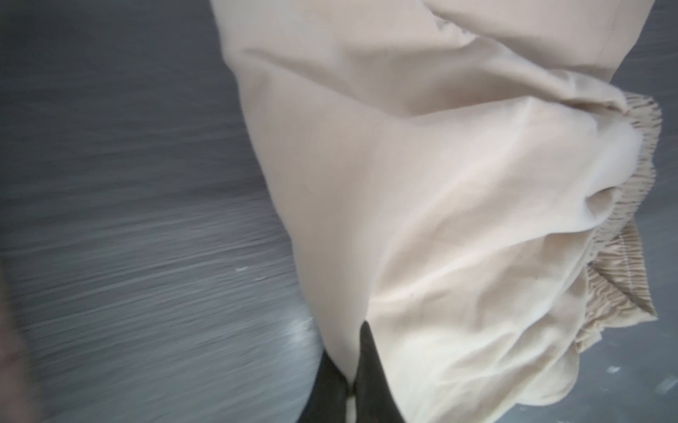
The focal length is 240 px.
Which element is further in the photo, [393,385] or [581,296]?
[581,296]

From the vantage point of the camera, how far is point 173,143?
129mm

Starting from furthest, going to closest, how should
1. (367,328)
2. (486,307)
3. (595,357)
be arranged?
(595,357) > (486,307) > (367,328)

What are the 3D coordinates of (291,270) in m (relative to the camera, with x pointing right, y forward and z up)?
(-0.036, 0.155, -0.041)

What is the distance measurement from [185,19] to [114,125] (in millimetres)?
63

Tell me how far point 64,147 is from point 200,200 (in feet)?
0.210

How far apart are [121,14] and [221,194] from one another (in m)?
0.093

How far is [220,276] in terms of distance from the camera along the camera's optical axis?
0.145 metres

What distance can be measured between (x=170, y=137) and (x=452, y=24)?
161 mm

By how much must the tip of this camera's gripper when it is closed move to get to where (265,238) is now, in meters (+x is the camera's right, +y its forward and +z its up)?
(-0.050, 0.054, 0.030)

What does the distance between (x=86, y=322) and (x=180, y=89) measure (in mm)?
131

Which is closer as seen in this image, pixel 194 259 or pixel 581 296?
pixel 194 259

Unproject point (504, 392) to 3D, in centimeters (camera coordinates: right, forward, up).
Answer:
(12.7, 18.9, -14.2)

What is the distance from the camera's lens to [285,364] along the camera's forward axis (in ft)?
0.538

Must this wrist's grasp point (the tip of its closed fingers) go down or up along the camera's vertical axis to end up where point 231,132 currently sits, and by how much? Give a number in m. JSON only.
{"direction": "up", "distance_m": 0.089}

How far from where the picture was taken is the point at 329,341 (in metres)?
0.081

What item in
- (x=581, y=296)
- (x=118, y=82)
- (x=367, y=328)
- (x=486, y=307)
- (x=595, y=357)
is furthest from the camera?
(x=595, y=357)

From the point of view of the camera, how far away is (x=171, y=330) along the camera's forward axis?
0.143 m

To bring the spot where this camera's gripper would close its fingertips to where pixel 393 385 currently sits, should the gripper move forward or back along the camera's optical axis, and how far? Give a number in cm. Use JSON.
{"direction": "forward", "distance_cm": 6.9}

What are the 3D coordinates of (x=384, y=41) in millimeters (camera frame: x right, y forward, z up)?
(20, 120, 77)

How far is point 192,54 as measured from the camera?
0.409 ft

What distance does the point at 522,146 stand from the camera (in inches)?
5.04

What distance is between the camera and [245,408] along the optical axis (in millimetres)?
161

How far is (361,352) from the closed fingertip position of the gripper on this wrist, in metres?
0.021

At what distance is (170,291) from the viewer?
139 millimetres

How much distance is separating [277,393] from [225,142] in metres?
0.161
